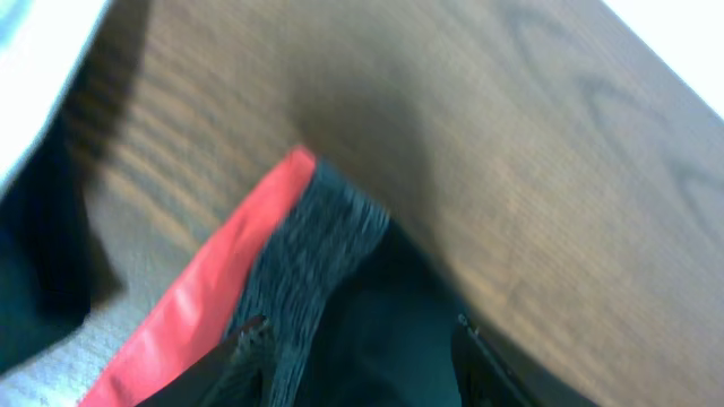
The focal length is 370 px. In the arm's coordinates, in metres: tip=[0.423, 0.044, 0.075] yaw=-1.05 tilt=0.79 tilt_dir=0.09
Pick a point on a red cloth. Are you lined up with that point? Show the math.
Red cloth: at (179, 332)
Where the gripper would land if lowered vertically: (294, 317)
Error right in the picture ≈ -0.048 m
Error up in the picture ≈ -0.006 m
Picture right, in the arm's axes = (cos(yaw), sin(yaw)) = (cos(-1.05), sin(-1.05)) = (0.498, -0.867)
Picture up, in the arm's axes = (-sin(yaw), cos(yaw)) = (0.867, 0.498)
Move = error right * picture right + error up * picture up = -0.048 * (0.498, -0.867) + (-0.006) * (0.867, 0.498) = (-0.029, 0.039) m
Target = tip + move = (0.423, 0.044) + (-0.029, 0.039) = (0.394, 0.083) m
Length of the move = sqrt((-0.029)^2 + 0.039^2) = 0.049 m
Lined up (within 0.02 m)? 0.049 >= 0.02, so no
